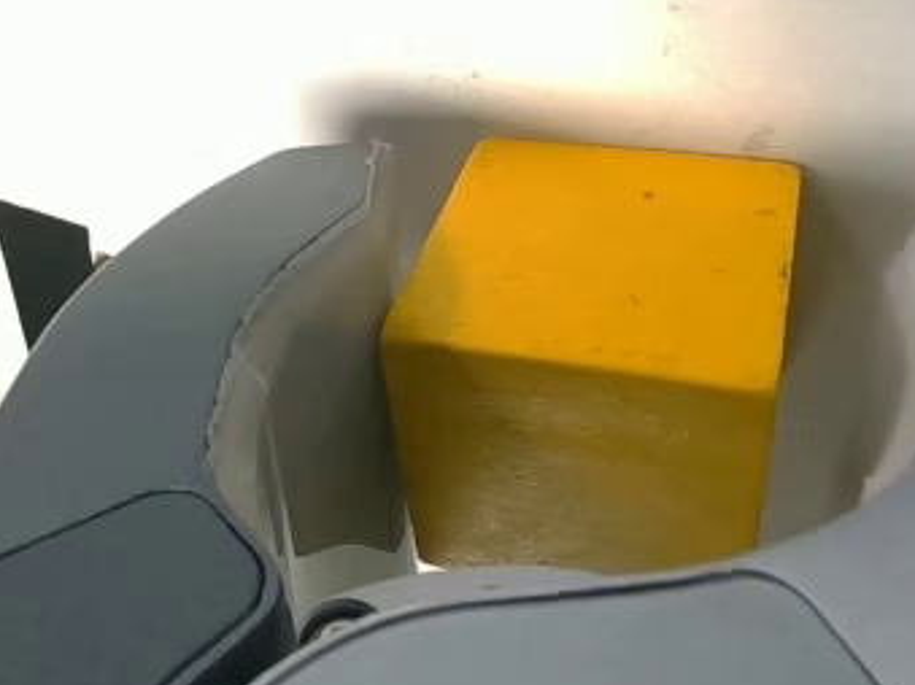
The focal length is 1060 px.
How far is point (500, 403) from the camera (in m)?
0.109
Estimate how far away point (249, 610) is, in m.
0.067
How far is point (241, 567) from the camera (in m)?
0.069
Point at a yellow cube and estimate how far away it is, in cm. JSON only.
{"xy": [581, 343], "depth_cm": 10.5}
